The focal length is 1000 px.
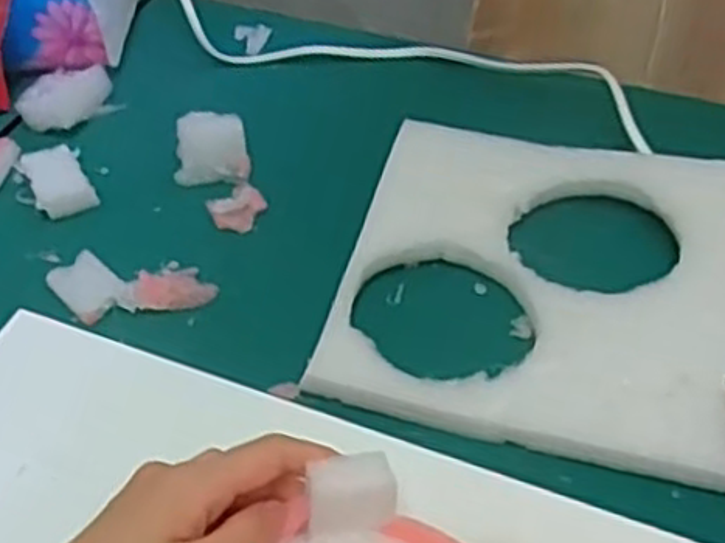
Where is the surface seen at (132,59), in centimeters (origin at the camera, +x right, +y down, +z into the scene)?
(-14.5, -13.3, 61.5)

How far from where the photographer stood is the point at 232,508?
1.106 feet

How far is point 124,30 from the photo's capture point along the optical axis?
62.4 centimetres

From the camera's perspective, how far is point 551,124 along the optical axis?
54.8 centimetres

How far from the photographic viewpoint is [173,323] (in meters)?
0.47

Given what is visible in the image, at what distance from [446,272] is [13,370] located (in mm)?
209

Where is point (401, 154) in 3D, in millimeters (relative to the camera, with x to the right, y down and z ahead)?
(19, -61, 524)

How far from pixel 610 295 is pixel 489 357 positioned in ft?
0.21

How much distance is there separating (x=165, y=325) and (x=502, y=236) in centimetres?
16.6

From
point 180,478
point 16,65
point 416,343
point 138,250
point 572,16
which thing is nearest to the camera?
point 180,478

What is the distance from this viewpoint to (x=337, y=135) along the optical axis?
0.56m

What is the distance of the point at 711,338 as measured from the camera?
0.44 meters

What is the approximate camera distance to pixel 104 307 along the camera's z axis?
1.526 feet

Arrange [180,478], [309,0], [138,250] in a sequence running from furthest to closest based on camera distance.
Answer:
[309,0] > [138,250] > [180,478]

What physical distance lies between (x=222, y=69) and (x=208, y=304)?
0.665 ft

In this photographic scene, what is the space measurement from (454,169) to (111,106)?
211 millimetres

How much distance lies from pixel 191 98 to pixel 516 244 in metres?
0.23

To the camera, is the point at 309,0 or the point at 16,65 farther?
the point at 309,0

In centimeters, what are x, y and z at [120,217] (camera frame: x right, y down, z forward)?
(-12.7, -2.8, 51.3)

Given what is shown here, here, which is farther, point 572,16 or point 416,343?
point 572,16

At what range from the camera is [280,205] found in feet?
1.72

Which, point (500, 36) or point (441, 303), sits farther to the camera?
point (500, 36)

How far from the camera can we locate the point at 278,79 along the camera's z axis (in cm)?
60.5
